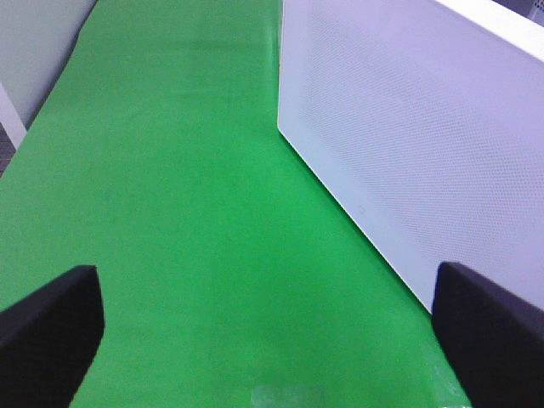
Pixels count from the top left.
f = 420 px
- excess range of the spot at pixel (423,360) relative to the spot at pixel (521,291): 3 inches
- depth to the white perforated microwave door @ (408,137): 12 inches
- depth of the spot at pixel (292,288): 15 inches
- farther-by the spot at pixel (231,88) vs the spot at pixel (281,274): 8 inches
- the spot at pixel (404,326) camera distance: 14 inches
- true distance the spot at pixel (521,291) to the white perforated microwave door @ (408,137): 5 inches
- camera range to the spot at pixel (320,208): 18 inches
